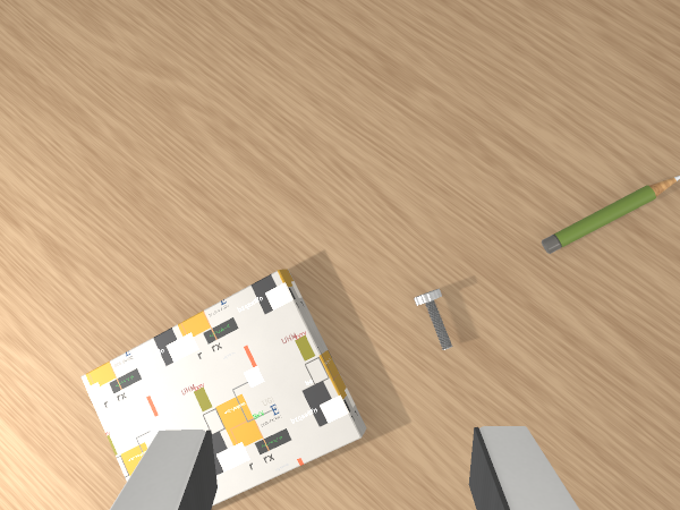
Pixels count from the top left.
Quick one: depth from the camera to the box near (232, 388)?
38.8 centimeters

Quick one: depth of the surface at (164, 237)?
42.6 centimeters

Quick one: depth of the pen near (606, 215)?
34.5 centimeters

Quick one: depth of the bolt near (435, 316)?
36.7 centimeters

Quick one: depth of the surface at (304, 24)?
40.2 centimeters

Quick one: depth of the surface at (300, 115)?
40.2 centimeters

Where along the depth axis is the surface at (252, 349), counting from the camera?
38.5 centimeters

